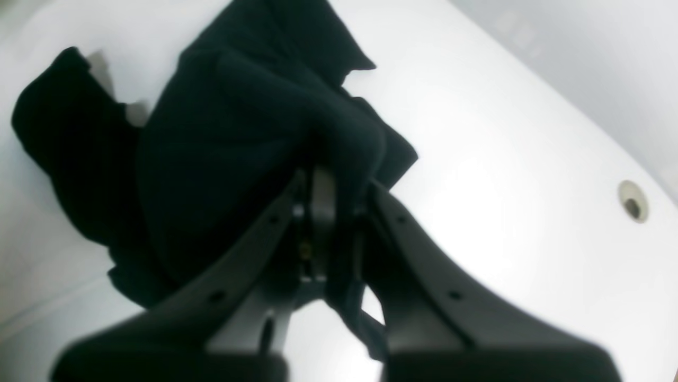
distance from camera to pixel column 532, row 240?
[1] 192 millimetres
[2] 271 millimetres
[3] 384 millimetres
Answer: 3
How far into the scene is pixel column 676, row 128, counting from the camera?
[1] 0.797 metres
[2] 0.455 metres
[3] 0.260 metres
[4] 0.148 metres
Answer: 2
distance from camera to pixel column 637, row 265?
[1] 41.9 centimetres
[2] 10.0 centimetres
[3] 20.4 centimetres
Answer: 1
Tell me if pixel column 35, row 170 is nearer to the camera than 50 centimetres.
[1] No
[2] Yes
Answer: 2
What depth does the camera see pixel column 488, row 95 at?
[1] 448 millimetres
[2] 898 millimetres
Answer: 1
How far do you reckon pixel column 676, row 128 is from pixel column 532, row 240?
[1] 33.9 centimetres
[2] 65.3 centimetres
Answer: 1
